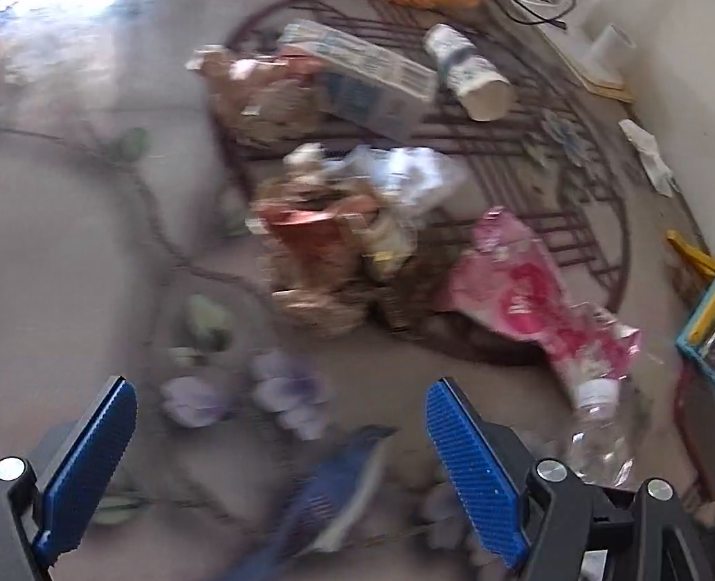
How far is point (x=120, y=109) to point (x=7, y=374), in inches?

7.7

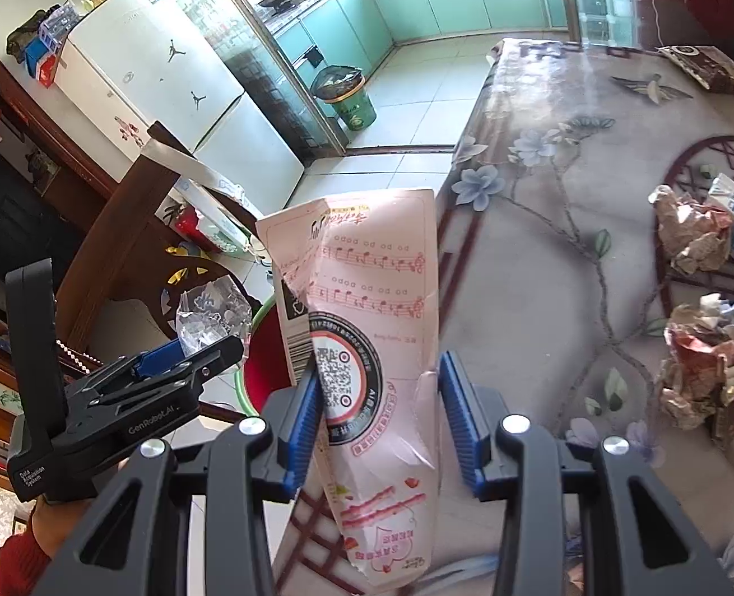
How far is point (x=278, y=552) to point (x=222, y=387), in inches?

50.7

